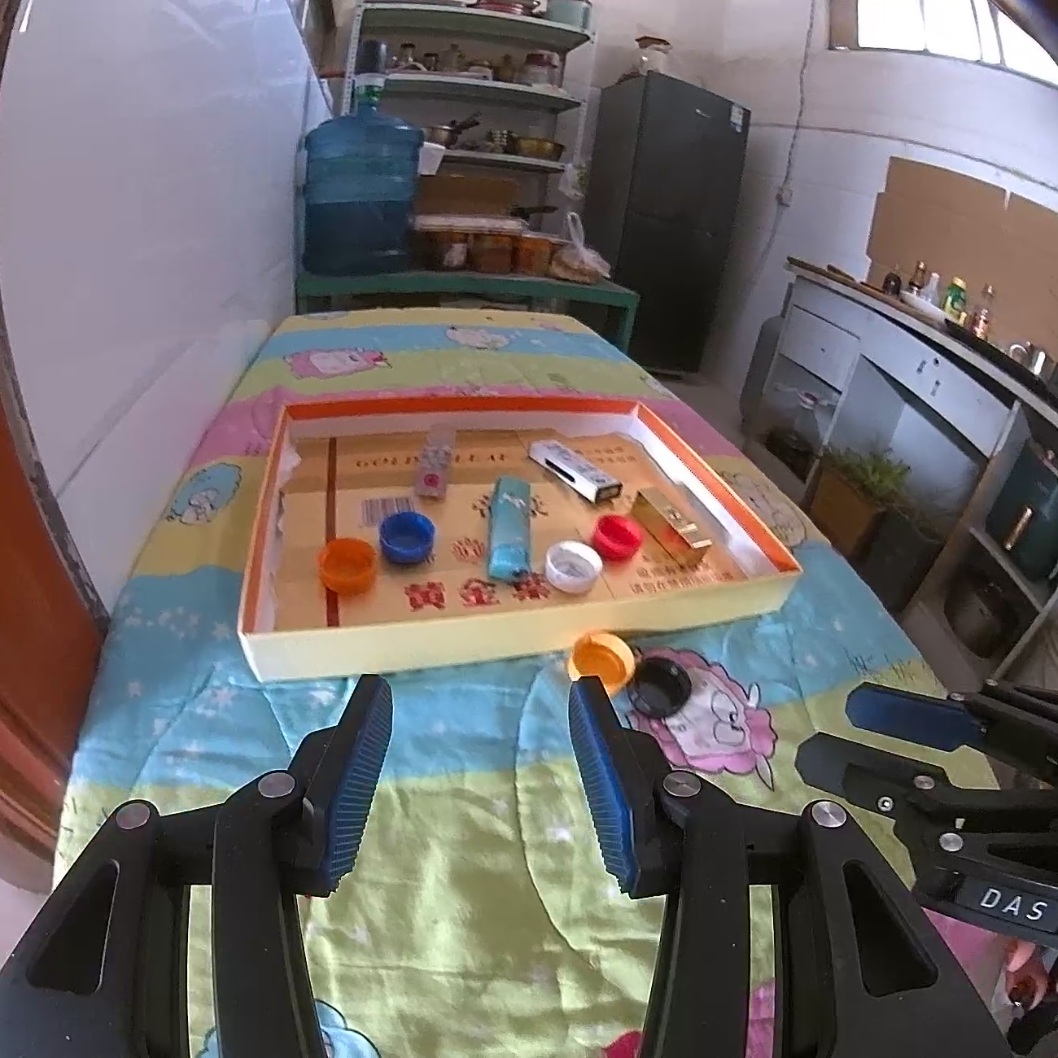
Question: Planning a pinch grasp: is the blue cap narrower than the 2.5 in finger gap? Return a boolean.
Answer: true

